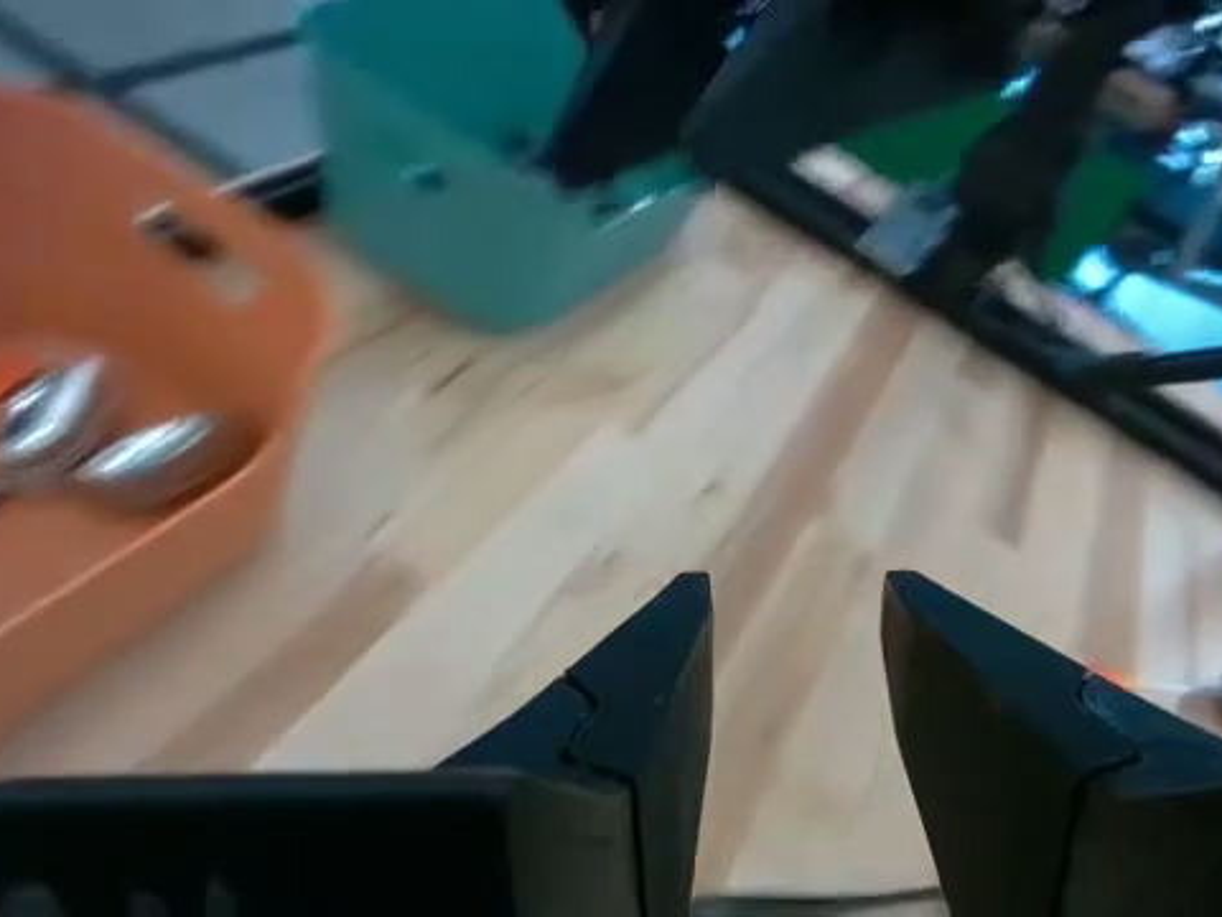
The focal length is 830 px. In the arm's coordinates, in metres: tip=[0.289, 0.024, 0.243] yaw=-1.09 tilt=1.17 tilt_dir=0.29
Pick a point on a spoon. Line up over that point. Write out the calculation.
Spoon: pixel (57, 419)
Where the gripper would land: below the picture
Error right in the picture ~ -0.208 m
Error up in the picture ~ 0.184 m
Picture right, in the arm's axes = (cos(yaw), sin(yaw)) = (cos(-1.09), sin(-1.09)) = (0.462, -0.887)
Picture up, in the arm's axes = (-sin(yaw), cos(yaw)) = (0.887, 0.462)
Move = error right * picture right + error up * picture up = -0.208 * (0.462, -0.887) + 0.184 * (0.887, 0.462) = (0.067, 0.270) m
Goal = tip + move = (0.289, 0.024) + (0.067, 0.270) = (0.356, 0.294) m
Length of the move = sqrt(0.067**2 + 0.270**2) = 0.278 m
Already lined up (within 0.02 m)? 0.278 >= 0.02, so no
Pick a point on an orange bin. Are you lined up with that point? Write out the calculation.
Orange bin: pixel (44, 271)
Where the gripper would land: below the picture
Error right in the picture ~ -0.237 m
Error up in the picture ~ 0.239 m
Picture right, in the arm's axes = (cos(yaw), sin(yaw)) = (cos(-1.09), sin(-1.09)) = (0.462, -0.887)
Picture up, in the arm's axes = (-sin(yaw), cos(yaw)) = (0.887, 0.462)
Move = error right * picture right + error up * picture up = -0.237 * (0.462, -0.887) + 0.239 * (0.887, 0.462) = (0.102, 0.321) m
Goal = tip + move = (0.289, 0.024) + (0.102, 0.321) = (0.391, 0.345) m
Length of the move = sqrt(0.102**2 + 0.321**2) = 0.337 m
Lined up (within 0.02 m)? 0.337 >= 0.02, so no
